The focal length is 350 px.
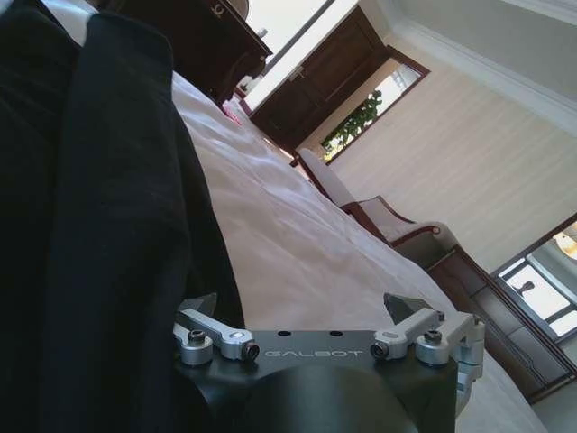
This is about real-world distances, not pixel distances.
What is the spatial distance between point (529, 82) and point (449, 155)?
992 mm

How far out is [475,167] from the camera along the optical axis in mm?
3538

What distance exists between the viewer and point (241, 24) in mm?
2857

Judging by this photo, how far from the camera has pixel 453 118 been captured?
12.751 feet

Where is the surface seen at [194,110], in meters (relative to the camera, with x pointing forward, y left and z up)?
(0.511, 0.131, 0.158)

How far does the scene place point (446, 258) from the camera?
2.922 m

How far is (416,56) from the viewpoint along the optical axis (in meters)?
4.495

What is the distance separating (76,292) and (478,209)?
378.9 centimetres

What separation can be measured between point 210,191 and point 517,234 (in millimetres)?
3490

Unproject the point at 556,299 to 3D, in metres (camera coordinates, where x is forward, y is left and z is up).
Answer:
(2.743, -2.134, -0.624)

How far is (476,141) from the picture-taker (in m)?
3.629

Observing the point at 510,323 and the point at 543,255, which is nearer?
the point at 510,323

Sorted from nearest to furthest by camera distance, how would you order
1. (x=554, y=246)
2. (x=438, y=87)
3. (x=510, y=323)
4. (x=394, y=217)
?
(x=510, y=323) < (x=554, y=246) < (x=394, y=217) < (x=438, y=87)

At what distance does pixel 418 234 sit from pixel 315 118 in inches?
112.51

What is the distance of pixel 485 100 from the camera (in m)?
3.726

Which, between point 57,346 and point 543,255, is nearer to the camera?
point 57,346

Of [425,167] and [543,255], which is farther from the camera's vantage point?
[425,167]

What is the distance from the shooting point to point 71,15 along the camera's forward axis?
38.5cm

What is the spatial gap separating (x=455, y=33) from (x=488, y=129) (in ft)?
4.147

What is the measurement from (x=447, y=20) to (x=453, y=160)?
1623mm

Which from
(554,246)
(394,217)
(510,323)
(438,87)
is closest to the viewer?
(510,323)

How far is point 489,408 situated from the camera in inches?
23.54

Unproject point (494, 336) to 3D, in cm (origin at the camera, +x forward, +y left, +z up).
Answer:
(251.1, -150.6, -84.3)
